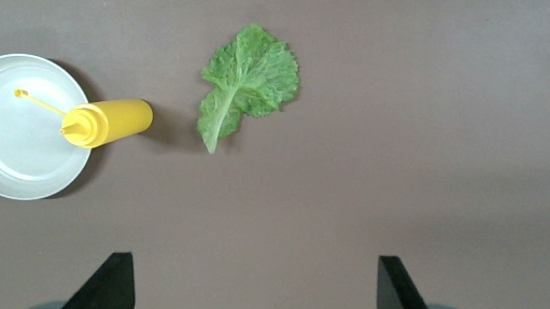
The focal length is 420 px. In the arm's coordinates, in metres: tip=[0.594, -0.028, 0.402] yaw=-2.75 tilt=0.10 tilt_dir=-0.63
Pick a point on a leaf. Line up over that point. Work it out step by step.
Leaf: pixel (249, 82)
Going straight down, the gripper lands at: (291, 148)
Offset right in the image ~ -0.053 m
Offset up in the image ~ 0.089 m
Image right, in the arm's axes = (cos(yaw), sin(yaw)) = (cos(-2.75), sin(-2.75)) = (-0.924, -0.382)
Image up, in the arm's axes = (-sin(yaw), cos(yaw)) = (0.382, -0.924)
Move = offset right * image right + offset up * image up = -0.053 * (-0.924, -0.382) + 0.089 * (0.382, -0.924) = (0.083, -0.062) m
Target = tip + move = (0.594, -0.028) + (0.083, -0.062) = (0.677, -0.090) m
Length of the move = sqrt(0.083**2 + (-0.062)**2) = 0.104 m
Lined up to begin with (within 0.02 m)? 0.104 >= 0.02, so no
